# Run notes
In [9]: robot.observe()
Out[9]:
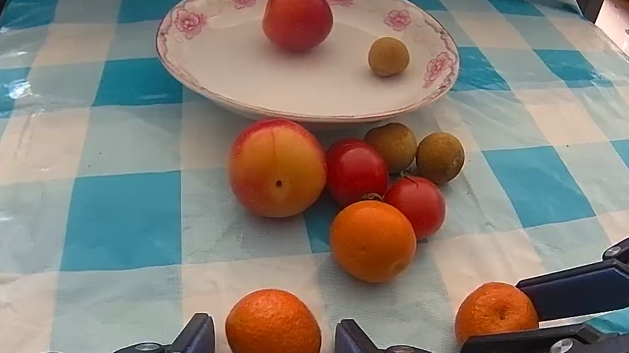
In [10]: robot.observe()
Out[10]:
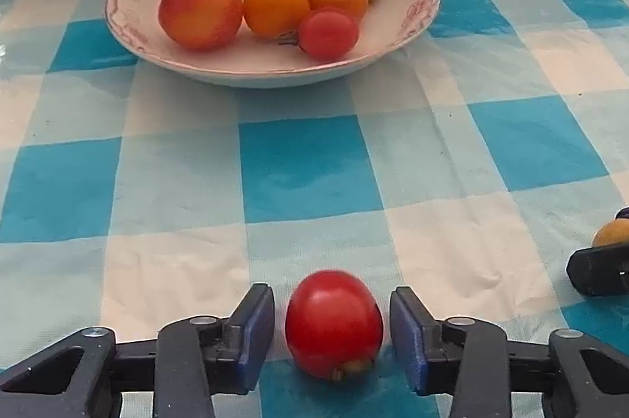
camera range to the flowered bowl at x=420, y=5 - 256 mm.
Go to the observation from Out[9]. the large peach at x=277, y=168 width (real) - 42 mm.
